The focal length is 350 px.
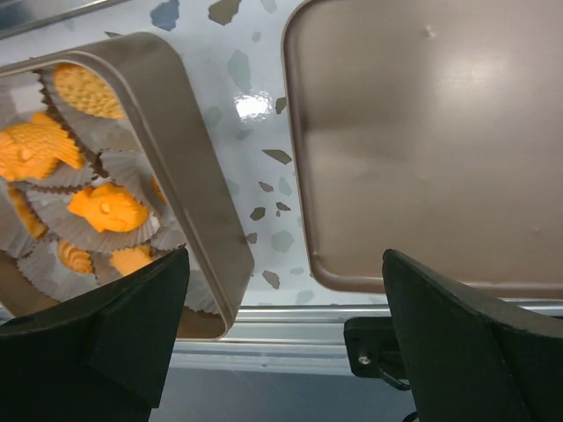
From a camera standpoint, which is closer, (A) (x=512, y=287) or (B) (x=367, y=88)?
(B) (x=367, y=88)

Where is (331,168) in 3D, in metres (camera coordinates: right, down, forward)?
(0.026, -0.029, 0.207)

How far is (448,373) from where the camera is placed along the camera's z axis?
88 mm

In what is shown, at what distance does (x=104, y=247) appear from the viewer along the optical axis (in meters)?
0.250

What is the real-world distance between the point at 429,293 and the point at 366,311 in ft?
0.608

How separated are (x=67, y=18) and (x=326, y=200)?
0.582ft

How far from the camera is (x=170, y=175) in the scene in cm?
17.1

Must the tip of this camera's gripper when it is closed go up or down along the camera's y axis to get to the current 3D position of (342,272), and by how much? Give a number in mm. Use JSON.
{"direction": "down", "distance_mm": 24}

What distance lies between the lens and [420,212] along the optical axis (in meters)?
0.214

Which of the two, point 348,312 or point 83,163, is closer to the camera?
point 83,163

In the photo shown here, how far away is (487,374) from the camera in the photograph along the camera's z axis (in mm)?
70

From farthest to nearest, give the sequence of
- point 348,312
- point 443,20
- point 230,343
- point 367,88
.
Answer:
point 230,343, point 348,312, point 367,88, point 443,20

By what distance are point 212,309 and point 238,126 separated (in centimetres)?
13.4

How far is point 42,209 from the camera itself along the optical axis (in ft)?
0.799

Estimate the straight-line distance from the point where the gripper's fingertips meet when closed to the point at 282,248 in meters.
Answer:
0.104

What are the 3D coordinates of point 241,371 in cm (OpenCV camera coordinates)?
(-4.8, 15.9, 35.4)

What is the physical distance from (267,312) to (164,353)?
18.6cm

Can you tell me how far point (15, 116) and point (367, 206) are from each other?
0.764ft

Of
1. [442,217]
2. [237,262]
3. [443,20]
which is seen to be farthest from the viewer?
[237,262]

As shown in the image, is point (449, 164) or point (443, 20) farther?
point (449, 164)

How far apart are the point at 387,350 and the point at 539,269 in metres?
0.128

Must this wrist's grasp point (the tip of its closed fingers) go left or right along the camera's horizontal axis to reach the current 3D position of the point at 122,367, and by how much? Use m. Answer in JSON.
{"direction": "left", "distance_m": 0.041}

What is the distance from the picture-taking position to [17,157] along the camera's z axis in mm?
211

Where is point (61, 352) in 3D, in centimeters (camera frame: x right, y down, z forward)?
(-4.3, 2.6, 6.5)

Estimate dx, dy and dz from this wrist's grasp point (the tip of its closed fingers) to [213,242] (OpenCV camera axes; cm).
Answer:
(-4.4, -0.2, 5.9)

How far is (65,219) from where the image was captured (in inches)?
9.86

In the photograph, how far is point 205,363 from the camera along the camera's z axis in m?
0.359
